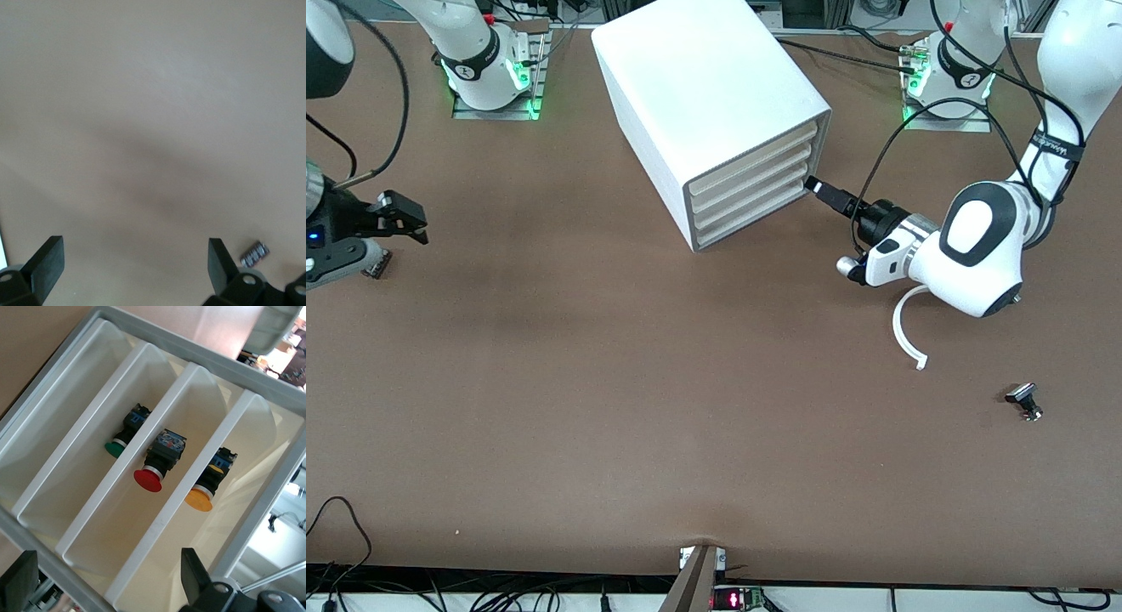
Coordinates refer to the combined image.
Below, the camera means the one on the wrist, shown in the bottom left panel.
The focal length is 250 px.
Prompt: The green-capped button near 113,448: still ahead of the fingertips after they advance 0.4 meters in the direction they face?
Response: No.

